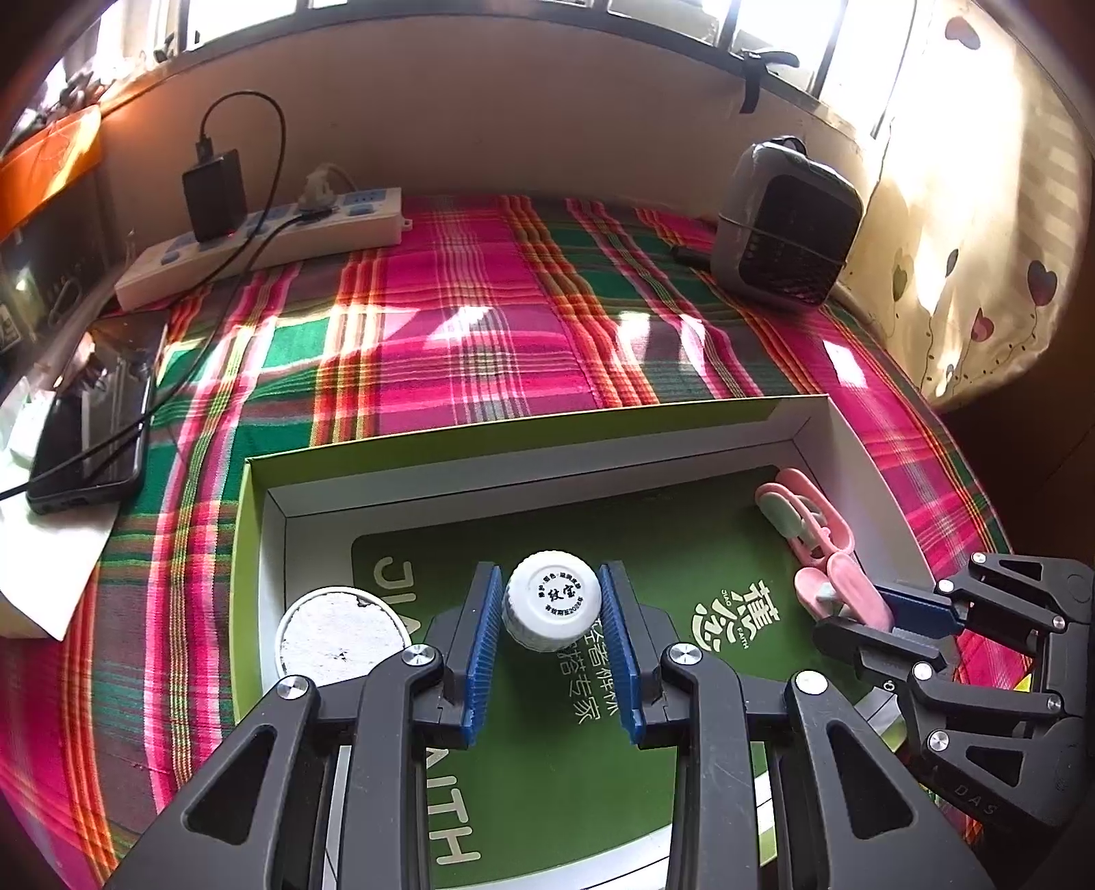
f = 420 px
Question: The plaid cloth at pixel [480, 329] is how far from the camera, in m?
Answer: roughly 0.210 meters

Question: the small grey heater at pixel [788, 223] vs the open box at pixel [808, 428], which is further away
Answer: the small grey heater

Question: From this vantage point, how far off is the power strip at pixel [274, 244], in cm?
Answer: roughly 22.4 centimeters

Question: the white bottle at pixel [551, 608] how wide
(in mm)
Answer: roughly 30 millimeters

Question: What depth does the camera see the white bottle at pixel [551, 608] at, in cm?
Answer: roughly 11.1 centimeters

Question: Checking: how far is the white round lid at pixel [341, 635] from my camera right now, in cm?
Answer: roughly 8.4 centimeters

